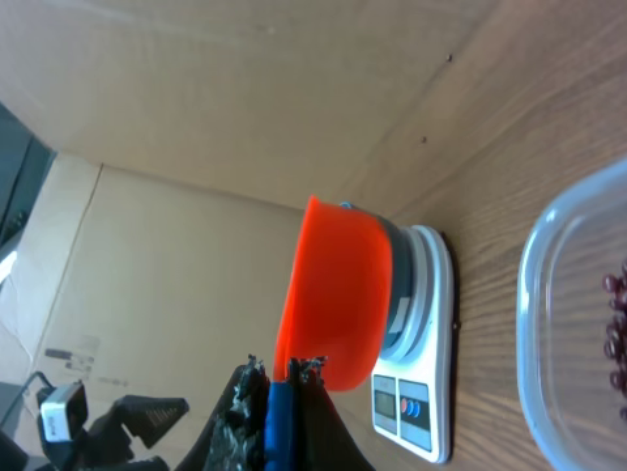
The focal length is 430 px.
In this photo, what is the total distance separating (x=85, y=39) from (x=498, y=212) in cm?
59.1

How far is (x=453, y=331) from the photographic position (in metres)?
0.390

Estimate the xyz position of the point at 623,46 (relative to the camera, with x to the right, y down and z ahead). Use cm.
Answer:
(18.6, -11.4, 26.4)

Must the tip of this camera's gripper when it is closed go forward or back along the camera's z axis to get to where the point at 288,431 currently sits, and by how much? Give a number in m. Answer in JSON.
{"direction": "back", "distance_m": 0.027}

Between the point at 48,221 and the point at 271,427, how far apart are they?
1280 mm

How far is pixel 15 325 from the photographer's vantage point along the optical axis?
3.489 feet

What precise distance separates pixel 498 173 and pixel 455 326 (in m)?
0.138

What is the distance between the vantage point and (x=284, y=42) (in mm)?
533

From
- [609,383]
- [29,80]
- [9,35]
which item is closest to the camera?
[609,383]

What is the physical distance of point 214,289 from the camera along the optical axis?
118.1 cm

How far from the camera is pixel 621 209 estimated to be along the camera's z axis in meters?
0.171

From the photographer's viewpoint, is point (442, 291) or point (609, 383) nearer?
point (609, 383)

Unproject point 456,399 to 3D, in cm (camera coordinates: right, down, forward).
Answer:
(12.1, 13.9, 36.6)

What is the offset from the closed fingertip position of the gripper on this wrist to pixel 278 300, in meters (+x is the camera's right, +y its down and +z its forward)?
(-0.095, 0.151, 1.124)

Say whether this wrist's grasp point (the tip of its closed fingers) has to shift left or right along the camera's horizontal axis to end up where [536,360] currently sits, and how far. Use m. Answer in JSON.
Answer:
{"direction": "right", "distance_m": 0.100}

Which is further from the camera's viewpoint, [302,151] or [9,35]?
[302,151]

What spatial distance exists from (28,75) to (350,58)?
570 mm

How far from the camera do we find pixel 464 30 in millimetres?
472

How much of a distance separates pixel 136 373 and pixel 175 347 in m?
0.121

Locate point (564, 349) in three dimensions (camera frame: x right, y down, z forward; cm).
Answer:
(10.7, 4.9, 18.7)

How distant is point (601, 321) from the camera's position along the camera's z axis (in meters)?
0.193

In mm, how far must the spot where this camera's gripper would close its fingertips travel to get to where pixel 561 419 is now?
136

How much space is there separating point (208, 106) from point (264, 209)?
0.529 m

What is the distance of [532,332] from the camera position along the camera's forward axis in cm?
18.9

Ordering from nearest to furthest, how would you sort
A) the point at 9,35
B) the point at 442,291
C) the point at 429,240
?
the point at 442,291 → the point at 429,240 → the point at 9,35

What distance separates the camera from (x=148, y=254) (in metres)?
1.154
